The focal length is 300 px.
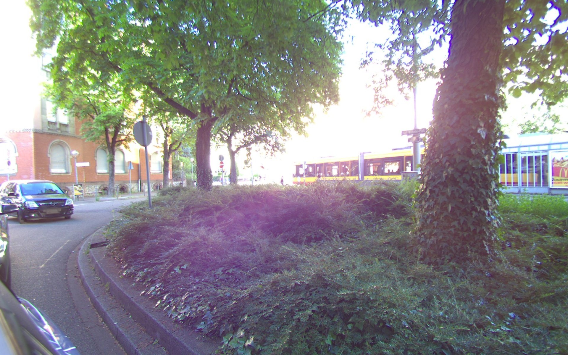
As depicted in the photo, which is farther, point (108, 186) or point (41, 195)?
point (108, 186)

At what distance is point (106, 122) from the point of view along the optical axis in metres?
22.6

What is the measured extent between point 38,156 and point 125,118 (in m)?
7.02

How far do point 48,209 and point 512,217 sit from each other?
13616 millimetres

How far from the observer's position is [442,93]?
333cm

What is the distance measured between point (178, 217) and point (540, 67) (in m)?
5.38

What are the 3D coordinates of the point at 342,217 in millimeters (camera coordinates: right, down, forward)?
(1069, 686, 5040)

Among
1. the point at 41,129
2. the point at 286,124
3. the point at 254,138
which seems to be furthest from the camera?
the point at 41,129

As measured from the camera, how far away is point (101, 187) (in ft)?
92.5

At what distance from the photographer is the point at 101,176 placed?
28.3 m

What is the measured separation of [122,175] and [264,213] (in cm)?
2987

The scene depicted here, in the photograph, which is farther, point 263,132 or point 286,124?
point 263,132

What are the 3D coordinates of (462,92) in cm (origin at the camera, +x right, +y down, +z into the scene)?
(192, -86, 310)

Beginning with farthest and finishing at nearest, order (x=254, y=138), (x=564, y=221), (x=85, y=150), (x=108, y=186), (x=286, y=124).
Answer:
1. (x=108, y=186)
2. (x=85, y=150)
3. (x=254, y=138)
4. (x=286, y=124)
5. (x=564, y=221)

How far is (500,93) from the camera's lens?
2982 mm

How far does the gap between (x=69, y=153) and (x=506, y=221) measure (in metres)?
30.0

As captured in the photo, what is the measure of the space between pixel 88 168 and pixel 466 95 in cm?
3088

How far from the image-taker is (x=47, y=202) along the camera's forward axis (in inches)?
439

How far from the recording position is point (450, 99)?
3.20m

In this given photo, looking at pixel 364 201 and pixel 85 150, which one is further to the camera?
pixel 85 150

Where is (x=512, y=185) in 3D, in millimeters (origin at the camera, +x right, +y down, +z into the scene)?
(2459, 87, 3115)

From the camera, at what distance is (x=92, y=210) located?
15.6 metres

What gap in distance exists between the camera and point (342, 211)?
5.03 m
